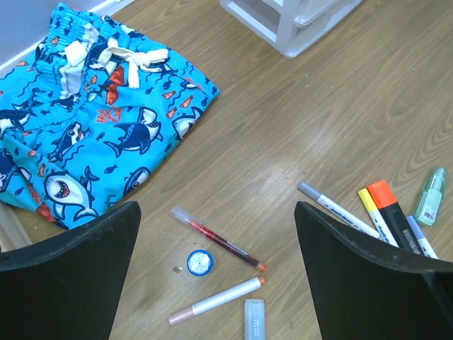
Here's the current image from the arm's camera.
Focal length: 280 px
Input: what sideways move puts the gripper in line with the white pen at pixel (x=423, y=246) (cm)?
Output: 25.2 centimetres right
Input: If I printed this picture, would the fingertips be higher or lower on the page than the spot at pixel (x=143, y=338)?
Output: higher
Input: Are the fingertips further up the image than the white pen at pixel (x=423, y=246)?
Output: yes
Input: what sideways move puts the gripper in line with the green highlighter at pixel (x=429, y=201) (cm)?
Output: 26.9 centimetres right
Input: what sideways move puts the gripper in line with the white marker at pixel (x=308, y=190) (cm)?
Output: 11.4 centimetres right
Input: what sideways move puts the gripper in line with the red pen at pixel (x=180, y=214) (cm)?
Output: 5.7 centimetres left
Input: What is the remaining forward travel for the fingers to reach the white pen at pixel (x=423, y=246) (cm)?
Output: 7.0 centimetres
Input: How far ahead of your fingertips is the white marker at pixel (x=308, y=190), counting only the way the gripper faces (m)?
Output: 0.137 metres
